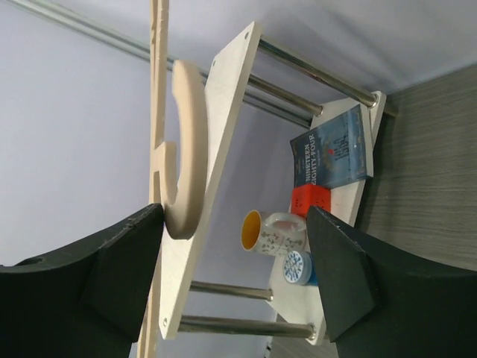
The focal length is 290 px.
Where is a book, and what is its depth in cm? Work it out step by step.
Position in the image: (333, 153)
Opposite edges: (329, 120), (335, 187)
Size in the image = sqrt((335 - 329)^2 + (187 - 120)^2) = 67 px
Actual size: about 14.7 cm
Depth = focal length * actual size / size in the image = 290 * 14.7 / 67 = 63.6 cm
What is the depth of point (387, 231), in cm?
53.7
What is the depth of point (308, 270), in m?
0.519
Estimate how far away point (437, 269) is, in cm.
7.1
